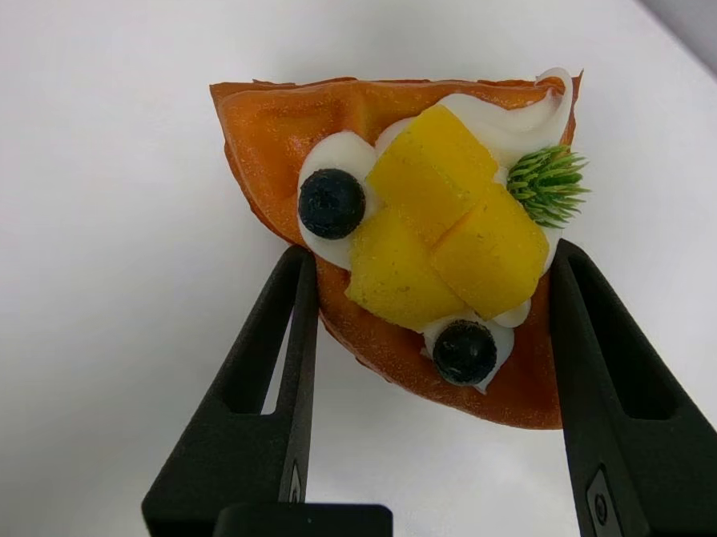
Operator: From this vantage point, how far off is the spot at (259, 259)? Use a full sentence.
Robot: The spot at (259, 259) lies at roughly 21.8 centimeters from the camera.
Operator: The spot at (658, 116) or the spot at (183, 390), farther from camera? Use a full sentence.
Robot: Of the spot at (658, 116) and the spot at (183, 390), the more remote from the camera is the spot at (658, 116).
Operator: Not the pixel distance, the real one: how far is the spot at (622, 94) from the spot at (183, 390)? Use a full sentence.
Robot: The distance of the spot at (622, 94) from the spot at (183, 390) is about 24.9 centimeters.
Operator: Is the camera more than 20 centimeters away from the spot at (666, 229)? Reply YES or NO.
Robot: YES
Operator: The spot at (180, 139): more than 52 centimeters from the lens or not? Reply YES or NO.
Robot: NO
